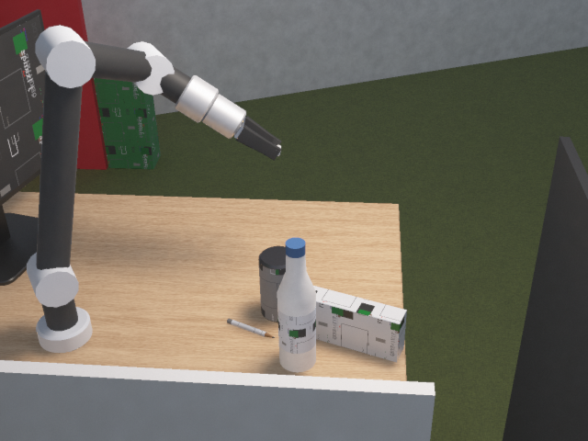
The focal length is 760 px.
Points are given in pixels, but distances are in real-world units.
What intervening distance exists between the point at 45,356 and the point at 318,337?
45.5cm

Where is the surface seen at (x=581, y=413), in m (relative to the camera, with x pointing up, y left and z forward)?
(-0.339, -0.503, 1.336)

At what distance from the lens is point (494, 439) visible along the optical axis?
2.225 meters

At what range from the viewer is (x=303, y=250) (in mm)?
1121

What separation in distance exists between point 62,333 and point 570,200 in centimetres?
95.7

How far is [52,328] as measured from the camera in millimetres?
1266

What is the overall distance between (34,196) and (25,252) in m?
0.240

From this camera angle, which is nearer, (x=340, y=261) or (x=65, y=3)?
(x=340, y=261)

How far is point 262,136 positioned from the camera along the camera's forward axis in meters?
1.346

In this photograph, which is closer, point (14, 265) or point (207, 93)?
point (207, 93)

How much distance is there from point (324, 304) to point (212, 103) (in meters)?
0.383

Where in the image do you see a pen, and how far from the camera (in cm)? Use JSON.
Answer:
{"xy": [249, 328], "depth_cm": 130.5}

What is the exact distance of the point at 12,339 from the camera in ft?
4.278

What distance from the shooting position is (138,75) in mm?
1217

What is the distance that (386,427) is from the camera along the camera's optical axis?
90.2 centimetres

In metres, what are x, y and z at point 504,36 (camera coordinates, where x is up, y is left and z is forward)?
(1.131, -1.295, 4.682)

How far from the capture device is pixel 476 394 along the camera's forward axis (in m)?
2.377

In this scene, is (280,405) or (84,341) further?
(84,341)
